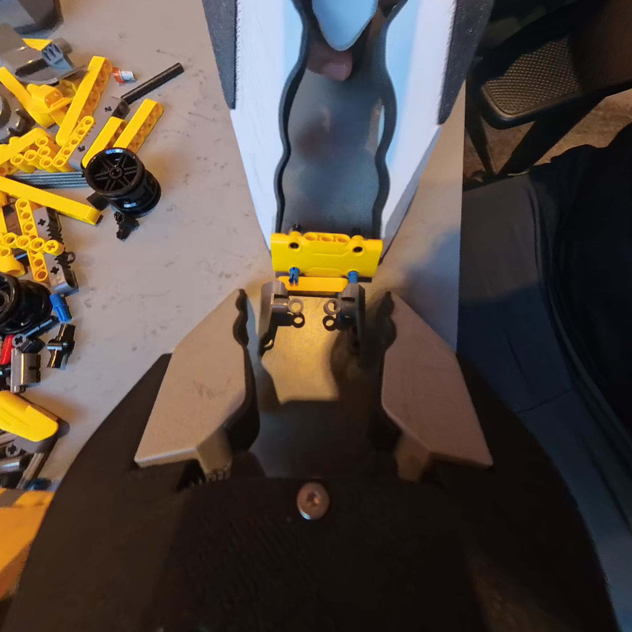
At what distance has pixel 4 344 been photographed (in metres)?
0.141

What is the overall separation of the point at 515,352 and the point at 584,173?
0.631 feet

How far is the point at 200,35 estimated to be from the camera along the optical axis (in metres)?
0.193

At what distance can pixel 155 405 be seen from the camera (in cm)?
7.2

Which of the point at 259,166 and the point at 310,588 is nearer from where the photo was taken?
the point at 310,588

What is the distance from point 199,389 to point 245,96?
0.116 metres

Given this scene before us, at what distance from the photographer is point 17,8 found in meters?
0.175

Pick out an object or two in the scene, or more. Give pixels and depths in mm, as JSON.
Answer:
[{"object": "panel", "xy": [325, 254], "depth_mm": 137}, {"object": "dark chair", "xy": [533, 85], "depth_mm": 236}, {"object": "pale table", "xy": [154, 273], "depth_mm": 155}]

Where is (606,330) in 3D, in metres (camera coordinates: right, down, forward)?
(0.236, 0.012, 0.216)

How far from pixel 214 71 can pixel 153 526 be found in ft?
0.836

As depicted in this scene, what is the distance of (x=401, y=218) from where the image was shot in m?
0.139

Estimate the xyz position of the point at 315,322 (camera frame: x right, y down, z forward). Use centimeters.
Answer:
(0.0, 0.4, 15.0)

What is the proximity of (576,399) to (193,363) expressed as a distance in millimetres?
324

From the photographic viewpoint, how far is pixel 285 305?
0.133 metres

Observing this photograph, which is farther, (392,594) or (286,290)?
(286,290)

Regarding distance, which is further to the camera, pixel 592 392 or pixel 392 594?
pixel 592 392

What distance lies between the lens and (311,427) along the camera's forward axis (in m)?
0.139

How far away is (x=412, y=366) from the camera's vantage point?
0.084m
